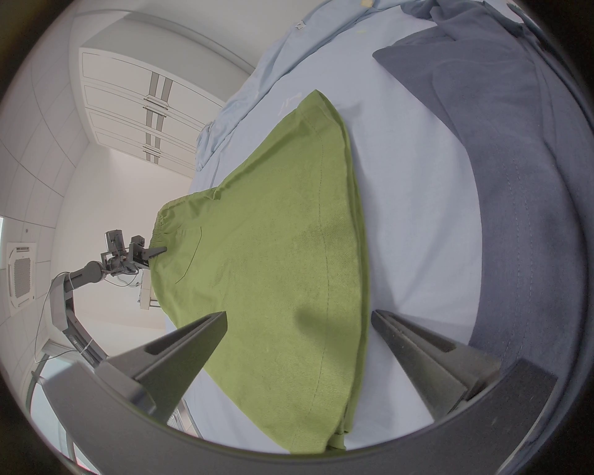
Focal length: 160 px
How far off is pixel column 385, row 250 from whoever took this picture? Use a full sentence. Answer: The picture puts pixel column 385, row 250 at a depth of 7.9 cm.
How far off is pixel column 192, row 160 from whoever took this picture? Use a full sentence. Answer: The picture puts pixel column 192, row 160 at a depth of 162.2 cm.
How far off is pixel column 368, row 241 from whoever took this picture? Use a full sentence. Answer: The picture puts pixel column 368, row 241 at a depth of 8.7 cm.
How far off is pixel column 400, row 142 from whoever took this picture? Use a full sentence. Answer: The picture puts pixel column 400, row 142 at a depth of 8.3 cm.
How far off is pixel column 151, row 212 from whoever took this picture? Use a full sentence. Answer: The picture puts pixel column 151, row 212 at a depth of 235.6 cm.
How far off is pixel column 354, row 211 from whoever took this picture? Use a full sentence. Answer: The picture puts pixel column 354, row 211 at a depth of 9.5 cm.
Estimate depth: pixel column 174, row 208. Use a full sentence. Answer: The camera is separated from pixel column 174, row 208 by 32.0 cm.
